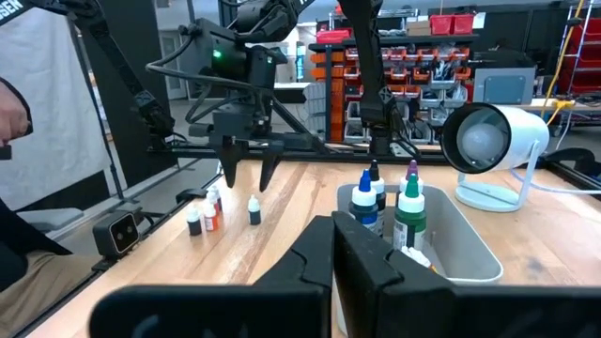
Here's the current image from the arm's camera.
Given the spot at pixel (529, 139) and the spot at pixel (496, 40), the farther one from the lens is the spot at pixel (496, 40).
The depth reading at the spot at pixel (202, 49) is 0.4 meters.
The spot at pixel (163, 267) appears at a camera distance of 0.4 meters.
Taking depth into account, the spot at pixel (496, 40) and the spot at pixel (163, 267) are 4.3 meters apart.
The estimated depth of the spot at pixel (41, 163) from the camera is 1.9 meters.
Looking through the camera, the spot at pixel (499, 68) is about 2.1 meters away.
